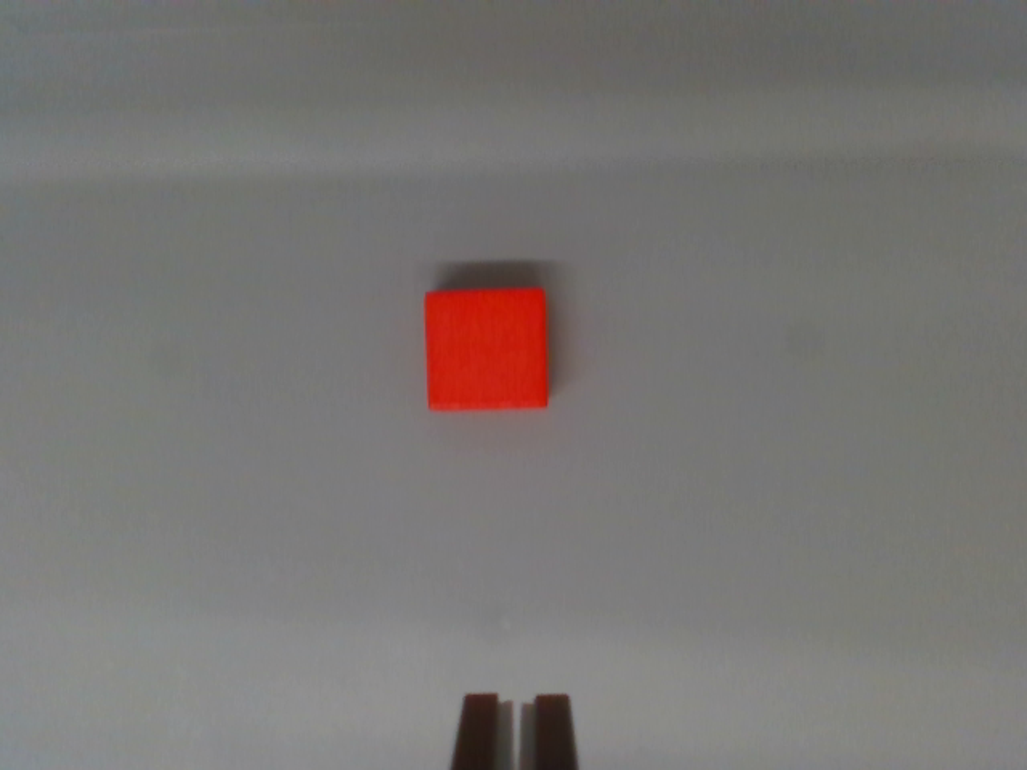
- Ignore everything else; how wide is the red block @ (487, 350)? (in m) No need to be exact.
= 0.05
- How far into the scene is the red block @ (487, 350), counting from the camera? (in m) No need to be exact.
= 0.36
